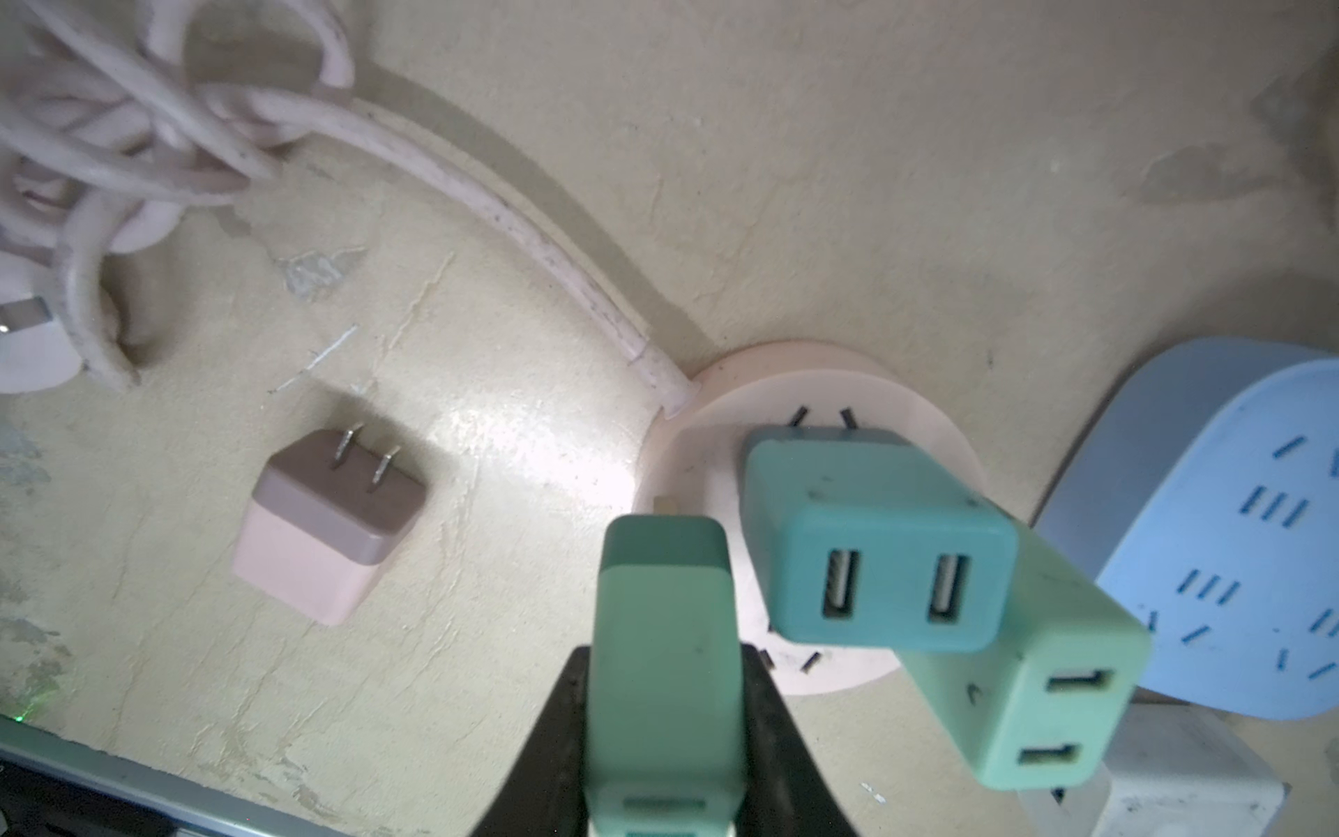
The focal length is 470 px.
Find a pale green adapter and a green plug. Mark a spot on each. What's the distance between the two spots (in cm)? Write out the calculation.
Pale green adapter: at (1029, 674), depth: about 8.5 cm
Green plug: at (663, 602), depth: about 8.4 cm
Gap across the image: about 6.8 cm
Depth gap = 8.5 - 8.4 = 0.1 cm
Straight-line distance = sqrt(gap across the image^2 + depth gap^2) = sqrt(6.8^2 + 0.1^2) = 6.8 cm
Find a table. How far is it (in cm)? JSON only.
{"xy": [869, 182], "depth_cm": 12.6}
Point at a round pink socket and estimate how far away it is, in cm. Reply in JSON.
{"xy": [761, 377], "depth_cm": 11.7}
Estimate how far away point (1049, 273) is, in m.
0.132
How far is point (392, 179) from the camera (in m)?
0.132
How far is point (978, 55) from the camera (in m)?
0.117
